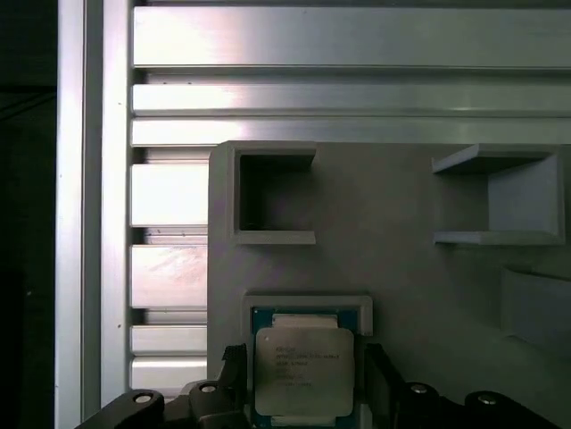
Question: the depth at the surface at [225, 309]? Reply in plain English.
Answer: Its depth is about 16.8 cm.

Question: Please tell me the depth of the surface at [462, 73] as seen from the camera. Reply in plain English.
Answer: Its depth is about 18.0 cm.

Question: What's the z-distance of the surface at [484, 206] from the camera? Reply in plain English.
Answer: Roughly 17.0 cm from the viewpoint.

